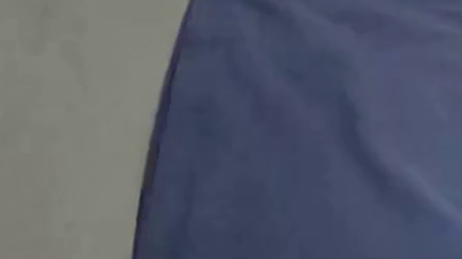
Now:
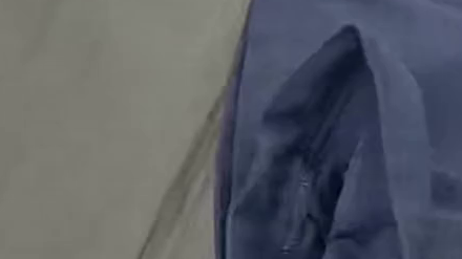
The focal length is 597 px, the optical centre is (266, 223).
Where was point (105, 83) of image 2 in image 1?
[84, 64]
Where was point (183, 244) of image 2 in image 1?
[137, 165]
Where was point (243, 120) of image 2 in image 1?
[178, 87]
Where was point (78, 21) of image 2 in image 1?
[63, 23]
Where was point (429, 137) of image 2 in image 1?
[307, 98]
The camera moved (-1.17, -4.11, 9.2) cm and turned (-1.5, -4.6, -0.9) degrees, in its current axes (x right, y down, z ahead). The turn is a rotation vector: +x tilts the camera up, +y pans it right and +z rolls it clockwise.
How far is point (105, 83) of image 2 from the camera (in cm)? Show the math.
In image 1: (84, 64)
Lens distortion: too large to triangulate
Depth by eye ≈ 20.5 cm
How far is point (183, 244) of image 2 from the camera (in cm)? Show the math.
In image 1: (137, 165)
Lens distortion: small
With the camera's turn undone = (137, 165) rotated by (1.5, 4.6, 0.9) degrees = (187, 148)
Shift in y = 148 - 244 = -96 px
Pixels from centre = 148 - 223 = -75 px
Depth = (focal length · move down - pixels from centre · move ahead) / shift = (597 · (-4.11) - (-75) · 9.2) / (-96) = (-2453.67 - (-690)) / (-96) = -1763.67 / (-96) = 18.4 cm
